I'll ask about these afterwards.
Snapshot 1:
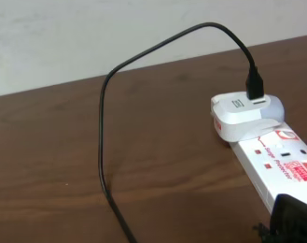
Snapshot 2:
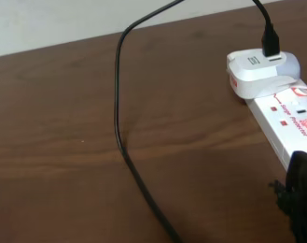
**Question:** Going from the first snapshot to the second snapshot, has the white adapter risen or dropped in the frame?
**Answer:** Risen

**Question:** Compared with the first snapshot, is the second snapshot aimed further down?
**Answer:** Yes

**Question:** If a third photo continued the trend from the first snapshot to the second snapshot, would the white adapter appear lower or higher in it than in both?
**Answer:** Higher

